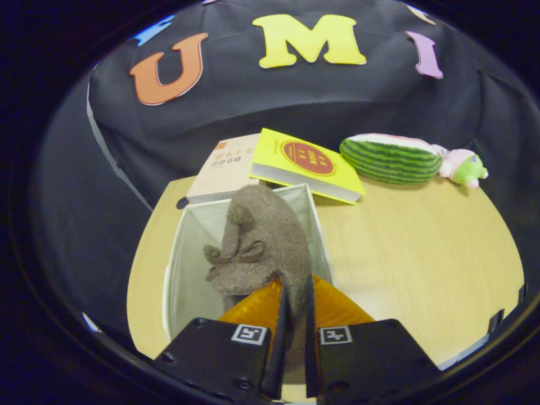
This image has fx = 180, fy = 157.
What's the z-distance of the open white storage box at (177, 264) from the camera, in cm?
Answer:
20.3
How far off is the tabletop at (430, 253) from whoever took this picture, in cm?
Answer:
25.8
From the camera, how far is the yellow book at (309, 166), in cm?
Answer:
37.8
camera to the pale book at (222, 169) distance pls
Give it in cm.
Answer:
41.9
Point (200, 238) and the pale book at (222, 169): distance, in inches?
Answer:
8.3
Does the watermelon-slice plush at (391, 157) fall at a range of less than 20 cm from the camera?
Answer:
No.
